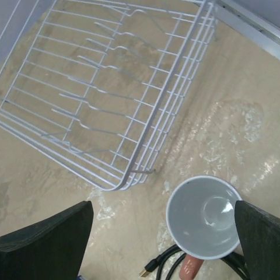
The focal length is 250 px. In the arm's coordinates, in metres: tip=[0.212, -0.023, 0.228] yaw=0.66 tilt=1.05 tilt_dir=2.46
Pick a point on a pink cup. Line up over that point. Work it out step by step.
Pink cup: at (204, 217)
Going straight down, the gripper lands at: (222, 209)
Gap right in the picture ≈ -0.025 m
Gap up in the picture ≈ -0.010 m
Picture right, in the arm's axes = (cos(yaw), sin(yaw)) = (cos(0.66), sin(0.66)) = (0.790, 0.613)
Picture up, in the arm's axes = (-sin(yaw), cos(yaw)) = (-0.613, 0.790)
Move = gap right * picture right + gap up * picture up = -0.025 * (0.790, 0.613) + (-0.010) * (-0.613, 0.790) = (-0.014, -0.023) m
New position = tip + move = (0.212, -0.023) + (-0.014, -0.023) = (0.198, -0.046) m
Distance to move = sqrt((-0.014)^2 + (-0.023)^2) = 0.027 m
Lined up to begin with (within 0.02 m)? 0.027 >= 0.02, so no
